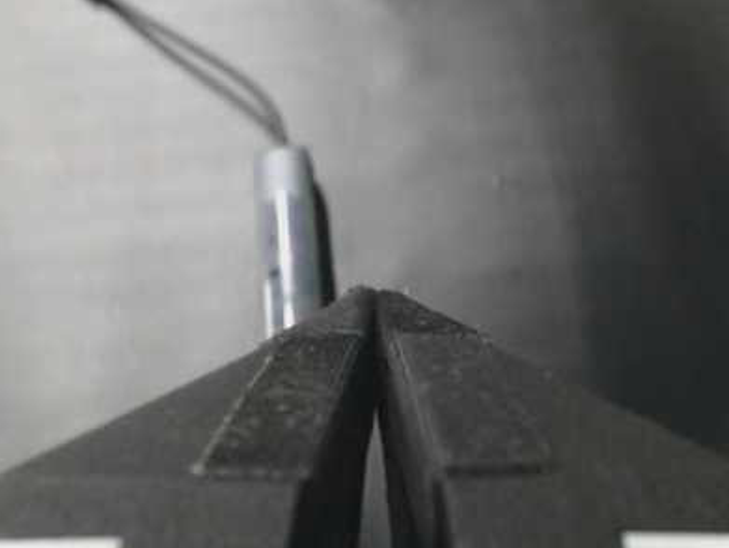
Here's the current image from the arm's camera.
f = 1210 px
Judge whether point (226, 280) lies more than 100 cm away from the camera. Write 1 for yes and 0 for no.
0
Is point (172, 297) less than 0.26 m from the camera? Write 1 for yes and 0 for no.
0
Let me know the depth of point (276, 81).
~0.504 m
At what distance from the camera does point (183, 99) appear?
~0.506 m
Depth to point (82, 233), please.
~0.471 m
